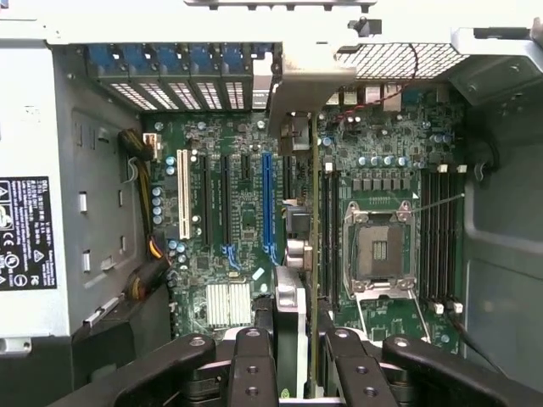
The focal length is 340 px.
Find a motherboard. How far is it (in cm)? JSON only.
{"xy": [225, 186], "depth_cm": 32.6}
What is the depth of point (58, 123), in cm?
18.6
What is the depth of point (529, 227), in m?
0.268
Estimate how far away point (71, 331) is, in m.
0.194
